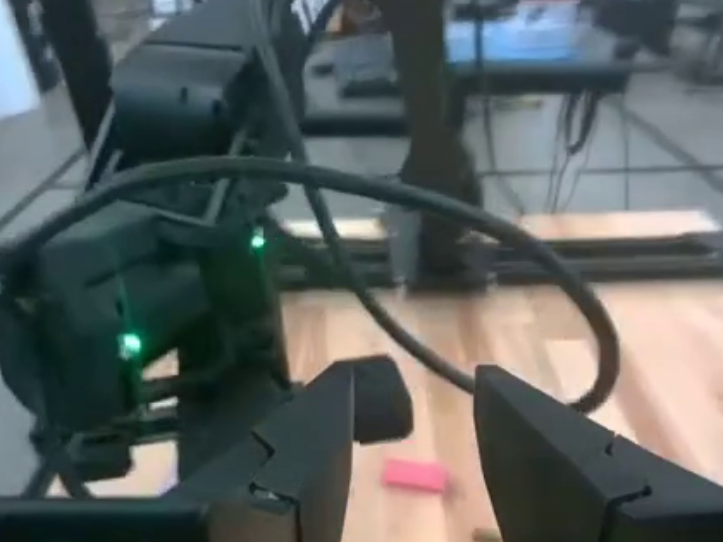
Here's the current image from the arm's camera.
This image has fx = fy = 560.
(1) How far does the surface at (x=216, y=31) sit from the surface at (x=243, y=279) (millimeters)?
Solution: It comes to 112 millimeters.
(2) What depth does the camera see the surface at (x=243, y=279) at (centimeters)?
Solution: Roughly 26 centimeters from the viewpoint.
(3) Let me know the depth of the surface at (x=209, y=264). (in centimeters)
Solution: It's roughly 25 centimeters from the lens.
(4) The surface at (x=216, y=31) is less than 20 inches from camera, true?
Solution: Yes.
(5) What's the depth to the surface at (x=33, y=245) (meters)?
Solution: Somewhere near 0.19 meters.
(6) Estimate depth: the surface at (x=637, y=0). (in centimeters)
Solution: It's roughly 445 centimeters from the lens.
